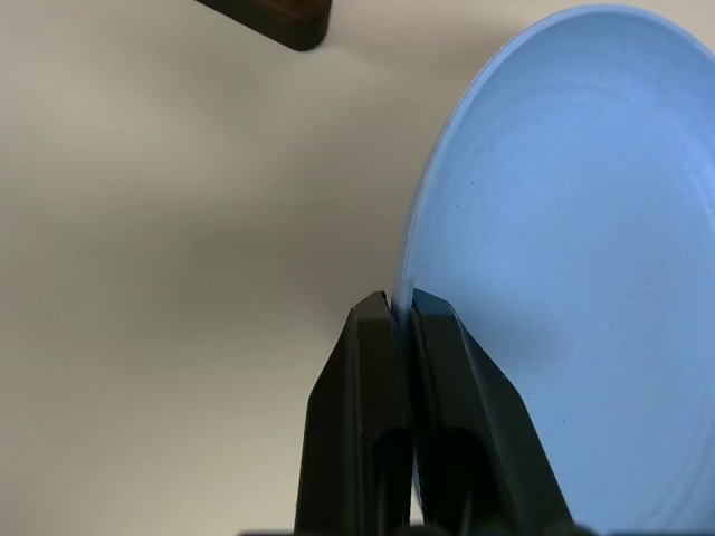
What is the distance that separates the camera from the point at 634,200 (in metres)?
0.15

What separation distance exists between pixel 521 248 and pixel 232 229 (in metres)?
0.10

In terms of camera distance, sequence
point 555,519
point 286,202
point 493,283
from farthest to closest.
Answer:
point 286,202 → point 493,283 → point 555,519

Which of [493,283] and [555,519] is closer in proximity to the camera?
[555,519]

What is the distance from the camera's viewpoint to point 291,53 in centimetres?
18.1

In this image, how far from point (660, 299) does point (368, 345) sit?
13.1cm

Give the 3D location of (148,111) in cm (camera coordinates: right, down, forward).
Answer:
(-7.8, -6.1, 16.7)

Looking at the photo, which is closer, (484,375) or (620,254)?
(484,375)

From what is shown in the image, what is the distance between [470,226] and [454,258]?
1.1 cm

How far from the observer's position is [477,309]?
12.1 centimetres

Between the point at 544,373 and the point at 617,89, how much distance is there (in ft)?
0.31

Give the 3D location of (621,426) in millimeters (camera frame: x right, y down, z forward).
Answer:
(88, 51, 144)

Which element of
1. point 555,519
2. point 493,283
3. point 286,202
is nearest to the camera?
point 555,519

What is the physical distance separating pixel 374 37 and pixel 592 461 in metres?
0.18

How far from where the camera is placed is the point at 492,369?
7.1 cm

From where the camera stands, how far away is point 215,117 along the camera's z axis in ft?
0.56

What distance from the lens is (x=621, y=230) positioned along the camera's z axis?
149 mm

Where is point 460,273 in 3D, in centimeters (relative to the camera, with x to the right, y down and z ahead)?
(2.9, 0.1, 11.8)

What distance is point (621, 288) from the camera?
14.5 cm

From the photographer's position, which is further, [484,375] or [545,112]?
[545,112]

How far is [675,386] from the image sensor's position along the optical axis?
0.500ft

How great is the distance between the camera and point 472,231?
0.395 ft

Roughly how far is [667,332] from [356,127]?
13.7cm
